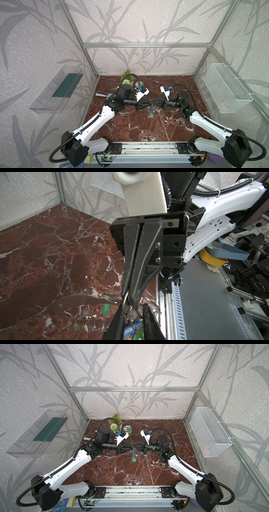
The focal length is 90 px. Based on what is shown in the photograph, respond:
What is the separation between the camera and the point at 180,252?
0.133 meters

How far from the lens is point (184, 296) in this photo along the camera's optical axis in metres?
0.475

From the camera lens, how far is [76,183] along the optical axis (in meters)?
0.603

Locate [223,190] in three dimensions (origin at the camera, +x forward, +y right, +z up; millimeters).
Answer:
(232, 221, 150)

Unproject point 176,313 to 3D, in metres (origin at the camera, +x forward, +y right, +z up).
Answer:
(0.406, 0.181, -0.235)

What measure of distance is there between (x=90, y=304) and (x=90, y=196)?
24.91 inches

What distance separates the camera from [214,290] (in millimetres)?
573

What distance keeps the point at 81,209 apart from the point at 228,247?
1.152m

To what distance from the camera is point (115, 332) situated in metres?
0.061

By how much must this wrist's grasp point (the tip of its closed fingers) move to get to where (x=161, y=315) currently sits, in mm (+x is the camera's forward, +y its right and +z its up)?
(292, 114, -178)

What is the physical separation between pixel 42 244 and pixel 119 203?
47.1 cm

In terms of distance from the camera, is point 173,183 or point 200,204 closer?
point 173,183

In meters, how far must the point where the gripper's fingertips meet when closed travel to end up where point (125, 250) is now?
0.057

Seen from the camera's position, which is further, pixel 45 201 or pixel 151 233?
pixel 45 201

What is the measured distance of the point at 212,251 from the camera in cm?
62.4

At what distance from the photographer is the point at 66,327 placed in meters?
0.277

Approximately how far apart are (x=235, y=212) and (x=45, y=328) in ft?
2.069

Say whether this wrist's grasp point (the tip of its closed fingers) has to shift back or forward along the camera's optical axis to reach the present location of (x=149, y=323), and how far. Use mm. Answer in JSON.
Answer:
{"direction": "back", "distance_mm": 26}

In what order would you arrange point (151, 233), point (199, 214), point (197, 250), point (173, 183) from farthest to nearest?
1. point (197, 250)
2. point (199, 214)
3. point (173, 183)
4. point (151, 233)

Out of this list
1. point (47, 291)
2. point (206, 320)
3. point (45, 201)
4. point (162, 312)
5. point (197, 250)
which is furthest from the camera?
point (45, 201)

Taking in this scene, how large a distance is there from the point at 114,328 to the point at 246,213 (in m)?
0.425

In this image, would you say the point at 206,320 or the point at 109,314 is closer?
the point at 109,314

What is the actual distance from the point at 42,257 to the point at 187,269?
756 mm

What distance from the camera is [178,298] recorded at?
45.8 centimetres

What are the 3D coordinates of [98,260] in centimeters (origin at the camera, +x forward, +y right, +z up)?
(45.0, -17.1, -2.4)

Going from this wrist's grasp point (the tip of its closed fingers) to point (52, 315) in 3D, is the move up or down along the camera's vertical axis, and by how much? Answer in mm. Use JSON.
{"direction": "down", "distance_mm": 118}

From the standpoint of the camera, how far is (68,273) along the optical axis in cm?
37.3
